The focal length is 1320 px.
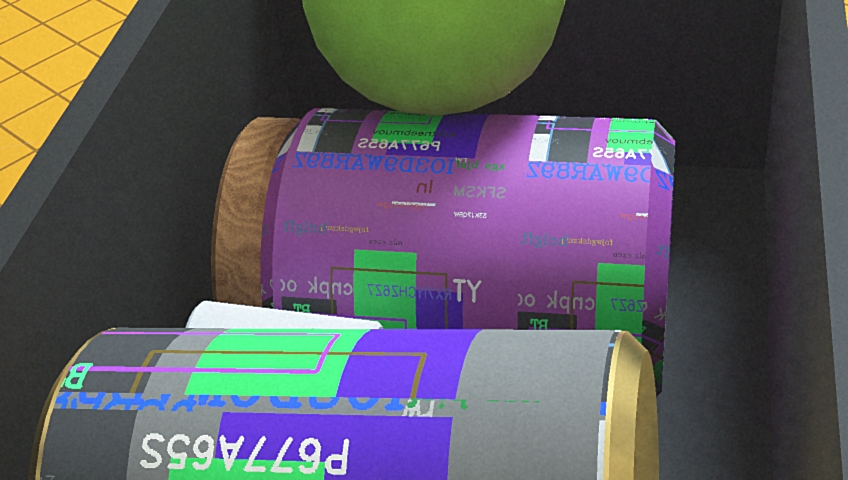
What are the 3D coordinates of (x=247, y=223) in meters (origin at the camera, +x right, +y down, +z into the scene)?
(-0.050, -0.005, 0.373)

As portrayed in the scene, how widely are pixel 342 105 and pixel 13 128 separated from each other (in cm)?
15.2

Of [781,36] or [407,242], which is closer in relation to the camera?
[407,242]

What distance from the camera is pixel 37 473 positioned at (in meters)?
0.263

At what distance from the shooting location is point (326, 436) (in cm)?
25.0

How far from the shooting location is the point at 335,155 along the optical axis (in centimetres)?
37.4

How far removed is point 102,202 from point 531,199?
0.375 feet

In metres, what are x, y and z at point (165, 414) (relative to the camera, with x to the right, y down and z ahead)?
(-0.051, 0.035, 0.261)

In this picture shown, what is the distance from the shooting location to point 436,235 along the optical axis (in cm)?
35.9

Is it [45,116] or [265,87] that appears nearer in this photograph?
[265,87]

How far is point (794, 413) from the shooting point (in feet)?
1.073

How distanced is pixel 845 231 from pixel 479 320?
0.362 ft

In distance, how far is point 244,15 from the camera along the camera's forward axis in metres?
0.451

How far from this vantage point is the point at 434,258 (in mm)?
359

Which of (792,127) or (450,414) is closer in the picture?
(450,414)

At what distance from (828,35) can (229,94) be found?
196mm

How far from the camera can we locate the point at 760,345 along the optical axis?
0.421 m
